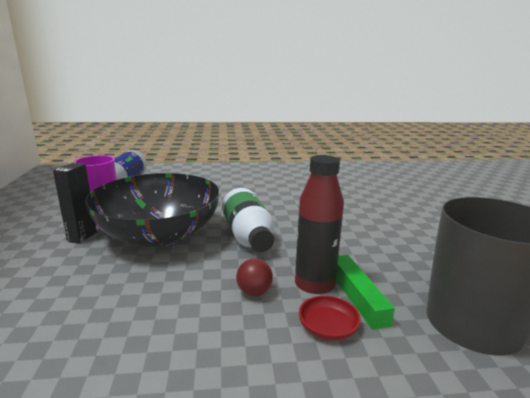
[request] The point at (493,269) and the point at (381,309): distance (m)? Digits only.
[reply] 0.103
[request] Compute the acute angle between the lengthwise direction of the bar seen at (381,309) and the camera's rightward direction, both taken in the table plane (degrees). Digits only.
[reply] 76
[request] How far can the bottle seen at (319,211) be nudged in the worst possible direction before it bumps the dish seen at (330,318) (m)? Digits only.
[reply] 0.019
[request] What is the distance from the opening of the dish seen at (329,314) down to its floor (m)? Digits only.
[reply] 0.009
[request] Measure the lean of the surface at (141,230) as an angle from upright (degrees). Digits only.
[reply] 16
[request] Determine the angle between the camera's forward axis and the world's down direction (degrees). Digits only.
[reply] 68
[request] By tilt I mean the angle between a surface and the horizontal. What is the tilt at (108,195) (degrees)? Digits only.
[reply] 71
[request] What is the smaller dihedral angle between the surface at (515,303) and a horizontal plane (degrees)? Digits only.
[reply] 87
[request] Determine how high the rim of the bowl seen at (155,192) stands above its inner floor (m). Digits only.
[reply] 0.059
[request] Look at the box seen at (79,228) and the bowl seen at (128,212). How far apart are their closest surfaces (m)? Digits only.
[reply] 0.005
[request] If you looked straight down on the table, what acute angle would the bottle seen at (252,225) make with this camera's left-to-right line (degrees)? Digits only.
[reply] 73
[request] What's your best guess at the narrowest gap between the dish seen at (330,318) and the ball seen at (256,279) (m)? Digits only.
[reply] 0.040
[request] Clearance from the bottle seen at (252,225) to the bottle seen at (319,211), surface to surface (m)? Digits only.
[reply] 0.044
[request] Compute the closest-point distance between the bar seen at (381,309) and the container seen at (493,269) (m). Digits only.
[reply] 0.040
